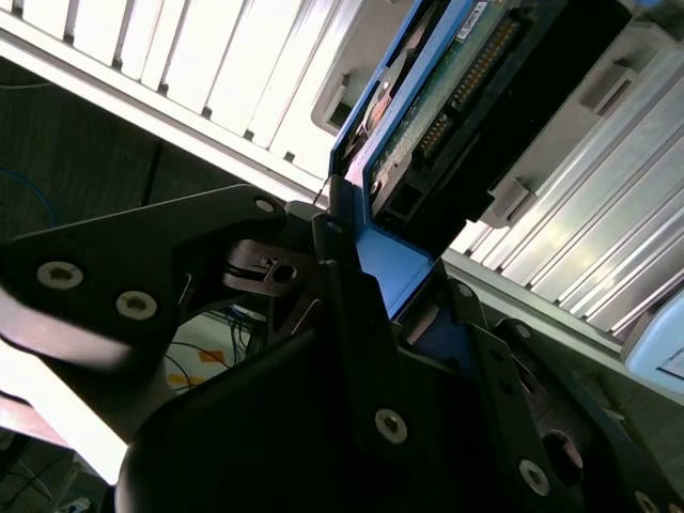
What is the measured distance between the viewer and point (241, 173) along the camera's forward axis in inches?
15.33

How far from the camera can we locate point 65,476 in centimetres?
187.6

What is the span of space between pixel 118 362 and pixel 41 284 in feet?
0.054

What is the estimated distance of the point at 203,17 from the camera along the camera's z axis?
0.325 meters

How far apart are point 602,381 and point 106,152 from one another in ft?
6.182

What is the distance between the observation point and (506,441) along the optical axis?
7.4 centimetres

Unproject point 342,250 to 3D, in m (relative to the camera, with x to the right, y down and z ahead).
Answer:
(0.000, -0.001, 0.107)

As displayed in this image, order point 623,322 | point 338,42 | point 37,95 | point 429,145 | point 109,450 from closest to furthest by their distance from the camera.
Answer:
point 109,450, point 429,145, point 338,42, point 623,322, point 37,95

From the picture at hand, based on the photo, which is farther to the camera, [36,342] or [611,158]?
[611,158]

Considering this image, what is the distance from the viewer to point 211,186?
1.279 m

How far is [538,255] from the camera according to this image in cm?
41.9

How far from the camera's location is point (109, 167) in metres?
1.265

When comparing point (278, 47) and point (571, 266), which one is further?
point (571, 266)

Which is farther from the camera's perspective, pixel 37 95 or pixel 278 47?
pixel 37 95

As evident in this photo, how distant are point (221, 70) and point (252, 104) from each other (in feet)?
0.116

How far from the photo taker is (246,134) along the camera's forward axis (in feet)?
1.227

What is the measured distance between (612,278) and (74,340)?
48.4 centimetres

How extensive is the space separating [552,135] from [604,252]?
144 millimetres

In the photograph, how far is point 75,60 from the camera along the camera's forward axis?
1.134 feet

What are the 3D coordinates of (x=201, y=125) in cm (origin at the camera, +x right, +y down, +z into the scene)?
(-12.2, -11.3, 37.0)

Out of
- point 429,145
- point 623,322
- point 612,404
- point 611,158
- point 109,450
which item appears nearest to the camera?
point 109,450

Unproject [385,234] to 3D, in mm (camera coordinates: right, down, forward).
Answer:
(13, -6, 126)

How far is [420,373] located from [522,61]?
77mm
